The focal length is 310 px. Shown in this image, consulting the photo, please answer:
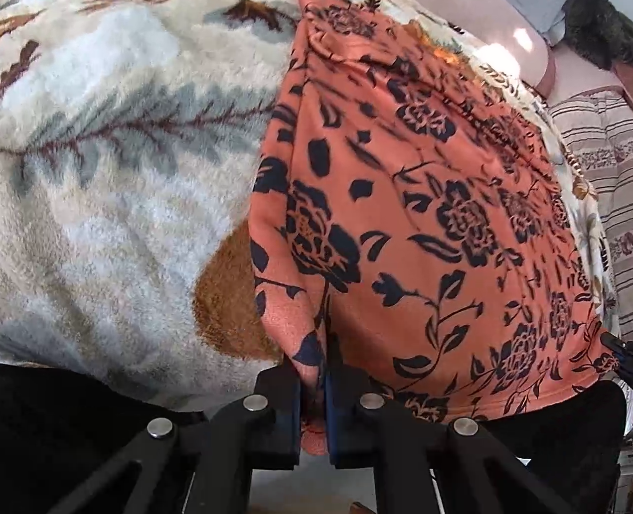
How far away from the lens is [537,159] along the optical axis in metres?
0.38

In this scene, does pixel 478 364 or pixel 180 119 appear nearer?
pixel 180 119

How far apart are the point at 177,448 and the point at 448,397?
18.2 cm

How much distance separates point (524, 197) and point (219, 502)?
400mm

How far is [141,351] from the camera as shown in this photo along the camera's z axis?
121 mm

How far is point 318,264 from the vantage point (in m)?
0.15

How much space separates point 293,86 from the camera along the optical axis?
0.600 feet

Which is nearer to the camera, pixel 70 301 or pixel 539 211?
pixel 70 301

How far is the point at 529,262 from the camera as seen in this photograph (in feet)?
0.81

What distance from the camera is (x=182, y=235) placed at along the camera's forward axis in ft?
0.43

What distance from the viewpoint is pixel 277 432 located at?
0.236 feet

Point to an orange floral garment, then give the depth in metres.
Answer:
(433, 230), 0.195 metres

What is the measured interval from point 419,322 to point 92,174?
195 mm

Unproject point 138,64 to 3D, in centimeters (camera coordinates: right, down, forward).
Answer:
(-10.9, -12.1, 13.8)

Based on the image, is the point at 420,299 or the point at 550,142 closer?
the point at 420,299

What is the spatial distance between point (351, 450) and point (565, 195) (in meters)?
0.64

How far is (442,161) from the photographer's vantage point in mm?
230

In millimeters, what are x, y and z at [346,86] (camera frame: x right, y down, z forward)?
(24, -136, 216)
